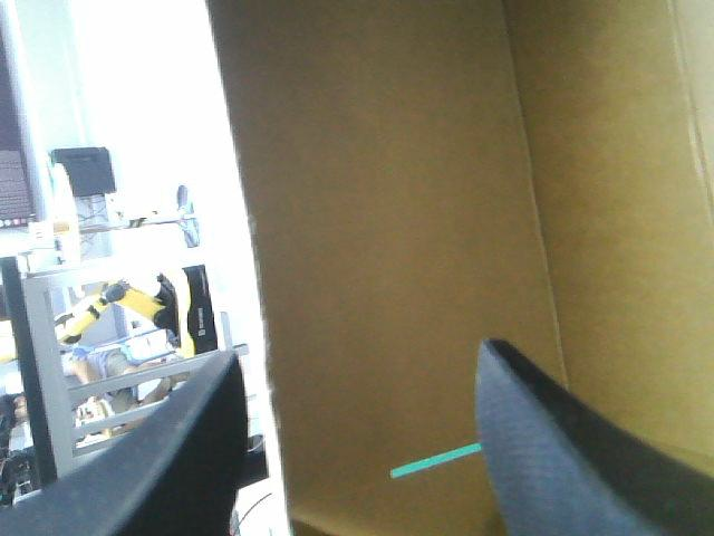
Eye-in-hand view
Where along the depth axis is pixel column 172, row 489, counting from the camera?
7.7cm
Which is at a greater distance from the camera, pixel column 75, row 310 or pixel column 237, row 404?
pixel column 75, row 310
Judge whether pixel column 172, row 308 lies more than 200cm away from the camera. Yes or no?
yes
Which object has the greater depth, pixel column 29, row 25 or pixel column 196, row 476?
pixel column 29, row 25
